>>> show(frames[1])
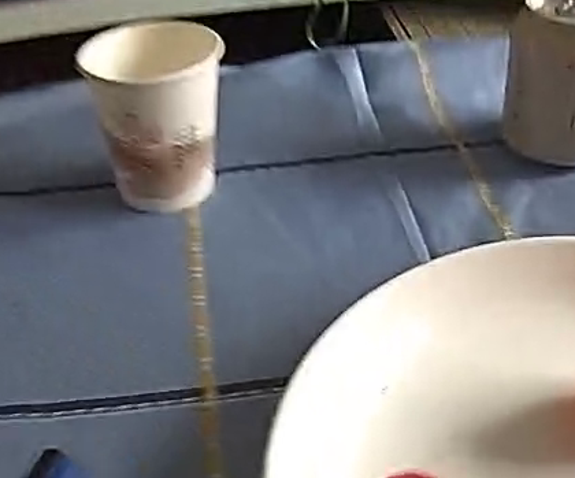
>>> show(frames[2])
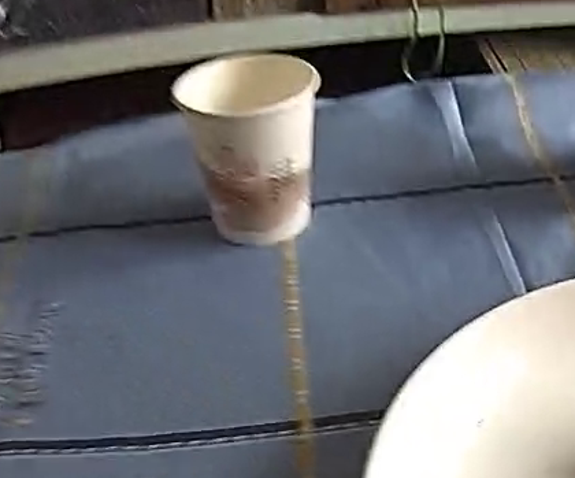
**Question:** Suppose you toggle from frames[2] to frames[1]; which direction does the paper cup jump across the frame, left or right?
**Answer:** Left

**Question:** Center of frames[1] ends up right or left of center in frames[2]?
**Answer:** Right

